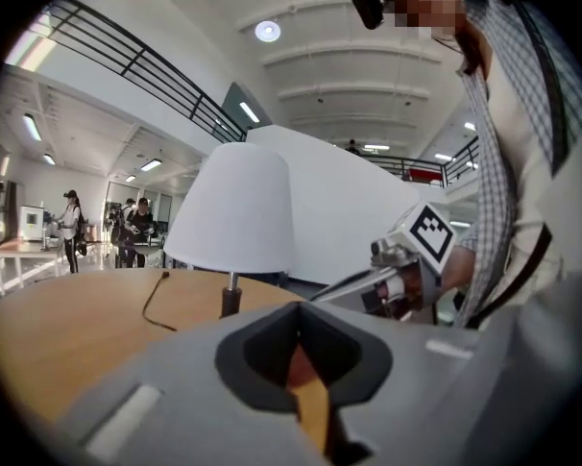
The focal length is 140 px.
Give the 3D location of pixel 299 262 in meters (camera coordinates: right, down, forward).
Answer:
(0.147, 0.537, 2.558)

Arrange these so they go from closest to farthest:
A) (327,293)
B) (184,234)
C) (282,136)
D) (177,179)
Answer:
(184,234) < (327,293) < (282,136) < (177,179)

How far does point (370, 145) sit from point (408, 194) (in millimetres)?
4025

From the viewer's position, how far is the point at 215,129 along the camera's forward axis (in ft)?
8.133

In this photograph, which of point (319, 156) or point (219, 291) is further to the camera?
point (319, 156)

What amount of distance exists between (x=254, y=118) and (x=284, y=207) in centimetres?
522.9

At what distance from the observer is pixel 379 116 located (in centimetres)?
365.3

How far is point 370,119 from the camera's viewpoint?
3.852 meters

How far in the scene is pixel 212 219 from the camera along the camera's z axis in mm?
134

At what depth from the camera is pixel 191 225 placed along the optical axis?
0.130m

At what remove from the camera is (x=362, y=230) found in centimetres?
228.6

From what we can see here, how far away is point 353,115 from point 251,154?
5.878 meters

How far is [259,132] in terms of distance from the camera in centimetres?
306.9

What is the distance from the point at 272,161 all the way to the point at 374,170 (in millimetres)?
2783

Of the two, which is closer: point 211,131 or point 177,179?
point 211,131

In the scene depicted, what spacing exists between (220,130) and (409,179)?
16.321 feet

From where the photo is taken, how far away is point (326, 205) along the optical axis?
2.490 meters

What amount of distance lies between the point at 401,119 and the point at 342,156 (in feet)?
12.738

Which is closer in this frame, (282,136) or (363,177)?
(363,177)

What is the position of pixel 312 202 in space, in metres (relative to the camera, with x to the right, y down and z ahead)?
(0.392, -0.558, 2.563)

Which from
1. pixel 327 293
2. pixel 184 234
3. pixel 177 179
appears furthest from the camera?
pixel 177 179

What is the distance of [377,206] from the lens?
2.232 metres

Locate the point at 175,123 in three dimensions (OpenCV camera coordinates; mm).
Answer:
(-1856, -1761, 1602)
